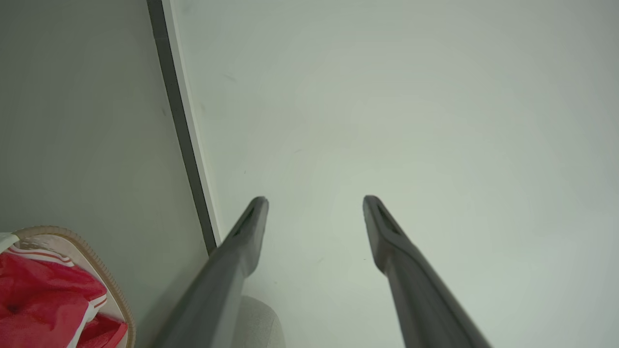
1. Camera distance of the spot at [59, 122]? Roughly is fine.
about 40 centimetres
2. dist the spot at [119, 132] to the spot at [569, 184]? Roughly is fine.
about 121 centimetres
3. If I'm looking through this camera, how far away is the spot at [119, 132]? Roughly is fine.
about 52 centimetres
